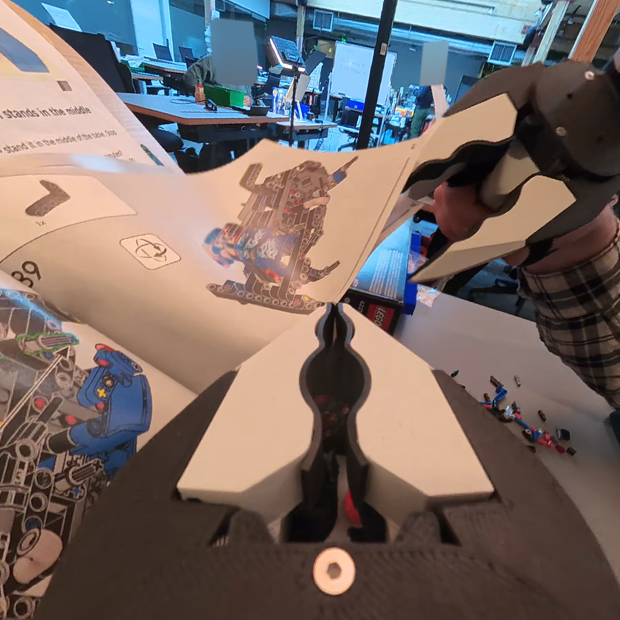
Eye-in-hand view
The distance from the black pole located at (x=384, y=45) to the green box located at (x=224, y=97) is 71.2 inches.
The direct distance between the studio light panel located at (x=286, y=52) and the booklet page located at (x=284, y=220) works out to 128.1 inches.
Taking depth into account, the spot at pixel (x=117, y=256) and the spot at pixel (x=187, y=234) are 1.3 inches apart.
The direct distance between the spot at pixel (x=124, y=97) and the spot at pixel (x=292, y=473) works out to 108.2 inches.
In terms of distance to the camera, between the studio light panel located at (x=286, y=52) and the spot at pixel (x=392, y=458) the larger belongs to the studio light panel located at (x=286, y=52).
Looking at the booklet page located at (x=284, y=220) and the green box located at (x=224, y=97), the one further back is the green box.
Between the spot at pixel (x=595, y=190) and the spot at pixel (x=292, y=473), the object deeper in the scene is the spot at pixel (x=595, y=190).
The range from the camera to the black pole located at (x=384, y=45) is 51.0 inches.
